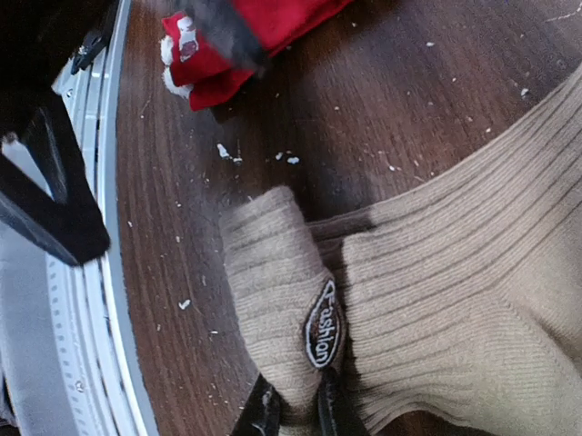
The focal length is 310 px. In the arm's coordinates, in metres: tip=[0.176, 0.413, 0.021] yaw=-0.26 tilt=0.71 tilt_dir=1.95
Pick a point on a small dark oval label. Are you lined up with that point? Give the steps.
Small dark oval label: at (320, 324)
Spot straight below the gripper: (315, 370)
Gap right in the picture ~ 0.013 m
Gap up in the picture ~ 0.023 m
Picture right, in the arm's axes = (cos(yaw), sin(yaw)) = (cos(-0.26), sin(-0.26)) = (0.966, -0.257)
Picture up, in the arm's axes = (-sin(yaw), cos(yaw)) = (0.257, 0.966)
Move = gap right * picture right + gap up * picture up = 0.013 * (0.966, -0.257) + 0.023 * (0.257, 0.966) = (0.018, 0.019) m
New position = tip + move = (0.176, 0.413) + (0.018, 0.019) = (0.194, 0.432) m
Length of the move = sqrt(0.018**2 + 0.019**2) = 0.026 m
Lined up (within 0.02 m)? 0.026 >= 0.02, so no
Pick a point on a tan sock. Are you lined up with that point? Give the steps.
Tan sock: at (436, 300)
Spot straight below the gripper: (315, 370)
Gap right in the picture ~ 0.043 m
Gap up in the picture ~ 0.027 m
Picture right, in the arm's axes = (cos(yaw), sin(yaw)) = (cos(-0.26), sin(-0.26)) = (0.966, -0.257)
Picture up, in the arm's axes = (-sin(yaw), cos(yaw)) = (0.257, 0.966)
Move = gap right * picture right + gap up * picture up = 0.043 * (0.966, -0.257) + 0.027 * (0.257, 0.966) = (0.048, 0.015) m
New position = tip + move = (0.176, 0.413) + (0.048, 0.015) = (0.224, 0.428) m
Length of the move = sqrt(0.048**2 + 0.015**2) = 0.050 m
Lined up (within 0.02 m)? 0.050 >= 0.02, so no
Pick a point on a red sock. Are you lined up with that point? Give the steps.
Red sock: at (218, 73)
Spot straight below the gripper: (315, 370)
Gap right in the picture ~ -0.038 m
Gap up in the picture ~ 0.122 m
Picture right, in the arm's axes = (cos(yaw), sin(yaw)) = (cos(-0.26), sin(-0.26)) = (0.966, -0.257)
Picture up, in the arm's axes = (-sin(yaw), cos(yaw)) = (0.257, 0.966)
Move = gap right * picture right + gap up * picture up = -0.038 * (0.966, -0.257) + 0.122 * (0.257, 0.966) = (-0.005, 0.128) m
New position = tip + move = (0.176, 0.413) + (-0.005, 0.128) = (0.171, 0.541) m
Length of the move = sqrt((-0.005)**2 + 0.128**2) = 0.128 m
Lined up (within 0.02 m)? 0.128 >= 0.02, so no
